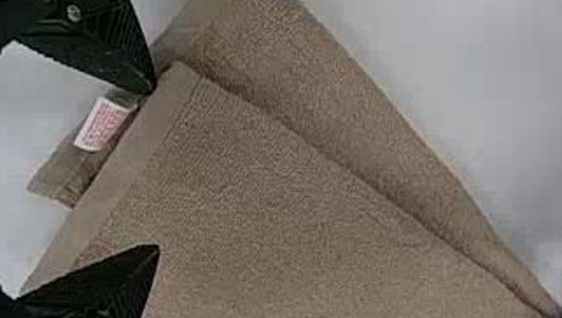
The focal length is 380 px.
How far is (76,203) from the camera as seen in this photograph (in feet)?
0.686

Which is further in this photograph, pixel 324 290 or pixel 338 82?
pixel 324 290

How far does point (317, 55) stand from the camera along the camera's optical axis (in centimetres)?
20.4

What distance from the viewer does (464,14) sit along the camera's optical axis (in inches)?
8.23

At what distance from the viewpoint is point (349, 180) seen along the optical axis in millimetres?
224

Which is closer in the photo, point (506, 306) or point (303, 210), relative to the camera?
point (303, 210)

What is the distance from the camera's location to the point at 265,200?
0.222 metres

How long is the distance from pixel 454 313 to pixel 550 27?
0.647ft

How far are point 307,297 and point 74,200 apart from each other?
0.495 feet

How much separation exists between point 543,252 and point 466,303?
66mm

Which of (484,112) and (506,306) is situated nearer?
(484,112)

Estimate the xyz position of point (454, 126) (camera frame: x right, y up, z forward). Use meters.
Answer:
(0.106, 0.020, 0.227)

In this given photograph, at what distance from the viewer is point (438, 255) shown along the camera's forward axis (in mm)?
247

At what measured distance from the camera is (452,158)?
23.2 centimetres

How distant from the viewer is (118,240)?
21.3cm

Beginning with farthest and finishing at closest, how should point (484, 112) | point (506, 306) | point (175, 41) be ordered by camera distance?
point (506, 306) → point (484, 112) → point (175, 41)

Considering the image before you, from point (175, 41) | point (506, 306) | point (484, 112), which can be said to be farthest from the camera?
point (506, 306)

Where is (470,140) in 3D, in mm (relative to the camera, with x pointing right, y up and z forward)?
(117, 11, 230)

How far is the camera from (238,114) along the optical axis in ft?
0.666

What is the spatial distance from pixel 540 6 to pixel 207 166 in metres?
0.209

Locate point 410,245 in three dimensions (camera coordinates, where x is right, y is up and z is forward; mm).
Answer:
(85, -57, 242)

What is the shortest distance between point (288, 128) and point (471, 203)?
0.430ft

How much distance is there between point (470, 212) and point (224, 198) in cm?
15.8
